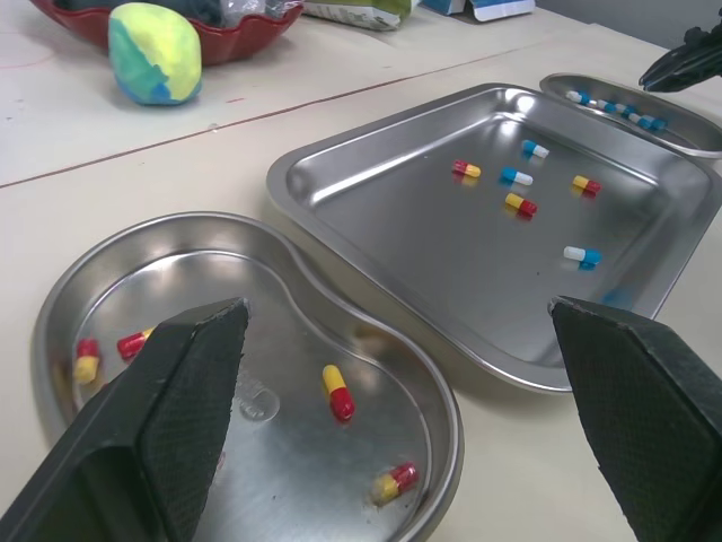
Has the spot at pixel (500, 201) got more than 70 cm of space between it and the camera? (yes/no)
No
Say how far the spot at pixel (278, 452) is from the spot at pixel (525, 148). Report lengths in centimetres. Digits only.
31.6
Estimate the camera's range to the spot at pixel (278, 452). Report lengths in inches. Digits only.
6.4
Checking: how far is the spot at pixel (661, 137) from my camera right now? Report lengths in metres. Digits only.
0.429
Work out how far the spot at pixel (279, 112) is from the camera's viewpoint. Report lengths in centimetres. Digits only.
35.7
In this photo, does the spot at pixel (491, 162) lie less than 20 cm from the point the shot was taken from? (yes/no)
No
